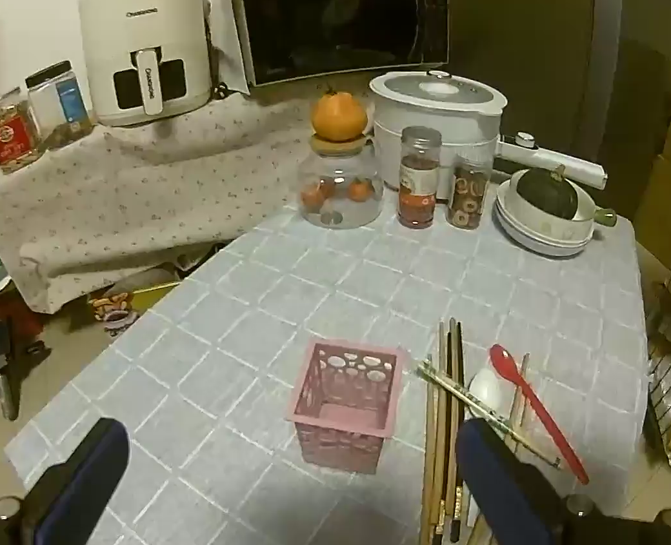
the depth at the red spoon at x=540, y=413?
about 36.1 cm
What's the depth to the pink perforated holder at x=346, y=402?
about 36.9 cm
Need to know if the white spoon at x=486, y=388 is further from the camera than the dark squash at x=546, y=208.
no
